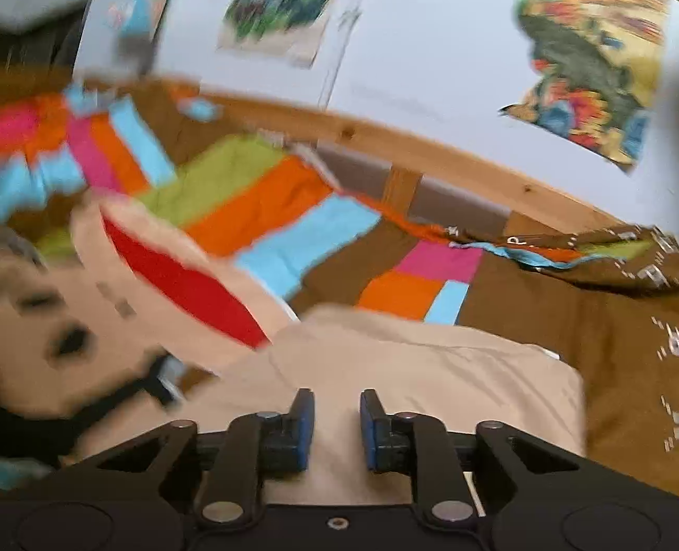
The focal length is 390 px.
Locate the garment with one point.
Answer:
(439, 363)

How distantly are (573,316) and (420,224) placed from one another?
275mm

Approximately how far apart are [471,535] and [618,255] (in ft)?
1.45

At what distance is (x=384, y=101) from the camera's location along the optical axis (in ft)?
2.04

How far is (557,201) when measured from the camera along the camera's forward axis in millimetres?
478

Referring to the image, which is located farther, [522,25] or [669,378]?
[522,25]

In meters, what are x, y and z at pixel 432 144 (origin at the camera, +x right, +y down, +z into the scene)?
(0.137, -0.196, 0.542)

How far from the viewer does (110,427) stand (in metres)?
0.19

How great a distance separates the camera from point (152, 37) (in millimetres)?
793

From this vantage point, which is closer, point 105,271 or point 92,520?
point 92,520

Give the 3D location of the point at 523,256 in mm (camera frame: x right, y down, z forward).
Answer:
(232, -27, 452)

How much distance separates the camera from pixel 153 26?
76.8cm

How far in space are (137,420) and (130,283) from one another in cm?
16.8

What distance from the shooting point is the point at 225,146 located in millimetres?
538

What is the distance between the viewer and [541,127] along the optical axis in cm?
52.4

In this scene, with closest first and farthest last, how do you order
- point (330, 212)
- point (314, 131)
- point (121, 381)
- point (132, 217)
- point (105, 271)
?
point (121, 381) < point (105, 271) < point (132, 217) < point (330, 212) < point (314, 131)

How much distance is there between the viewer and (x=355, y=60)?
62.3cm

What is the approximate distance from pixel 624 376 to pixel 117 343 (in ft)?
1.37
